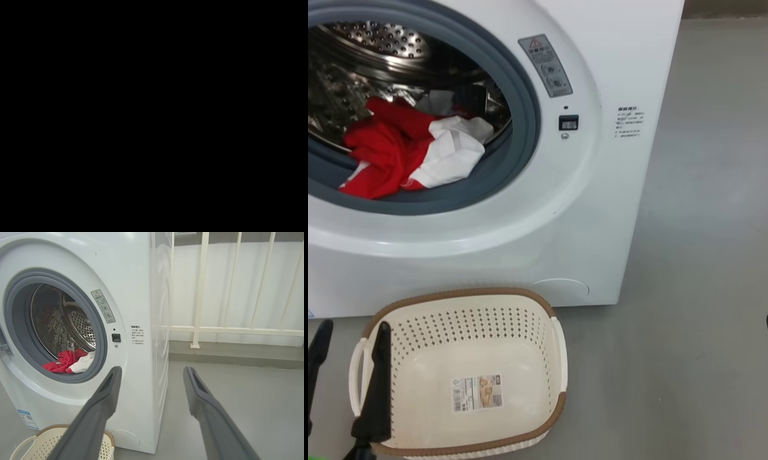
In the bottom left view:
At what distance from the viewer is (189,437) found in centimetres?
60.3

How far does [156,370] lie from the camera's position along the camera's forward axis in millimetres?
428

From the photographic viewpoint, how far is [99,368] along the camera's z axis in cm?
43.4

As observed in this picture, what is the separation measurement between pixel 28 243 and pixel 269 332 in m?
1.292

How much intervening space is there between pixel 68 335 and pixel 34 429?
0.439 metres

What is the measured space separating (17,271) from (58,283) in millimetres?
121

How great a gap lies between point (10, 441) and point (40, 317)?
53.4cm

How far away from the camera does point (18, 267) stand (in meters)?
0.354

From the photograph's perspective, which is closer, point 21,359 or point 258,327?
point 21,359

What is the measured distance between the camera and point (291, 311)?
1.055 meters

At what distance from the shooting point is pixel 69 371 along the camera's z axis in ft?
1.623

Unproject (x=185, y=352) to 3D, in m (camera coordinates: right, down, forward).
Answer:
(0.231, 0.046, 1.092)

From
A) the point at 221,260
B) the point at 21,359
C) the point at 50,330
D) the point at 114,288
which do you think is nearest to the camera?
the point at 114,288

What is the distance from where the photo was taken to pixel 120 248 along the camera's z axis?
28.6 centimetres

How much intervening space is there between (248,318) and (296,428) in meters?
0.711

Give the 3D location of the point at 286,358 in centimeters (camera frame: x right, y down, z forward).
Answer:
(88.7, 8.5, 102.6)

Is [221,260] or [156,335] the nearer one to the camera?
[156,335]

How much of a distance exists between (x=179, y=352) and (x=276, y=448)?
0.689 metres

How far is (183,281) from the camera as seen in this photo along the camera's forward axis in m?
1.020

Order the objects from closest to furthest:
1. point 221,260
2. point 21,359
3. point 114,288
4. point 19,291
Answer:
1. point 114,288
2. point 19,291
3. point 21,359
4. point 221,260

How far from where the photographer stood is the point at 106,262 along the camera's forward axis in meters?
0.299

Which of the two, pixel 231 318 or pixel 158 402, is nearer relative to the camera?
pixel 158 402

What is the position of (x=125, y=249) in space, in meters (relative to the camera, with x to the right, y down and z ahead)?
(-0.049, -0.182, 0.284)
